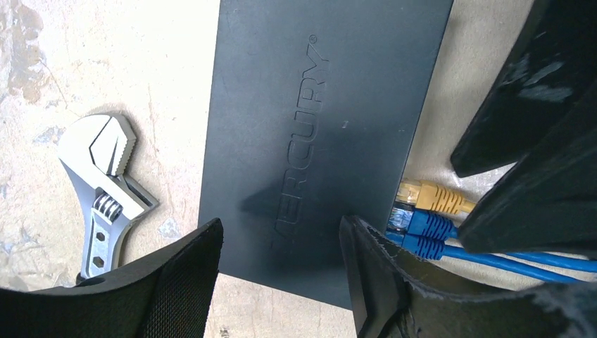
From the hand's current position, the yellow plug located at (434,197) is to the right.
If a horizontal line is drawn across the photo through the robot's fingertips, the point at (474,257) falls below it.
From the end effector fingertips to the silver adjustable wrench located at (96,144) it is 13 cm.
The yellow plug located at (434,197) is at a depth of 15 cm.
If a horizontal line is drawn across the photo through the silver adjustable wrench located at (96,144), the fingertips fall below it.
